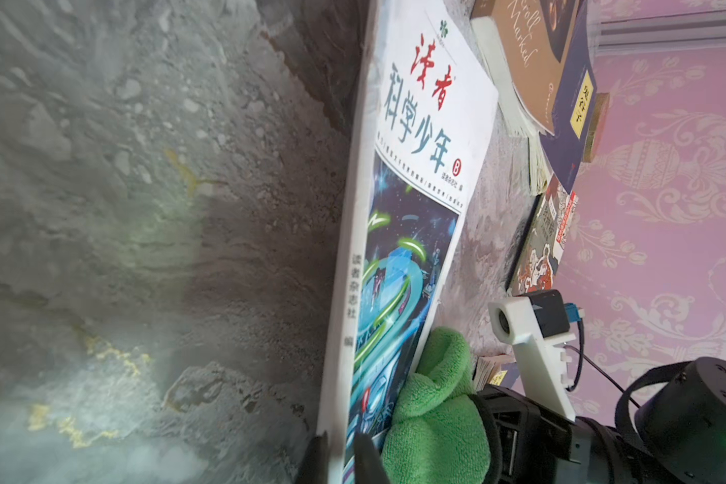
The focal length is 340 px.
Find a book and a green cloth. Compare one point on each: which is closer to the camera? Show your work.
Book: pixel (429, 96), depth: about 18.8 cm
Green cloth: pixel (442, 451), depth: about 22.6 cm
Depths: 18.8 < 22.6
Answer: book
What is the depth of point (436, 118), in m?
0.199
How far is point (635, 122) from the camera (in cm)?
60.7
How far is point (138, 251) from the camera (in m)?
0.095
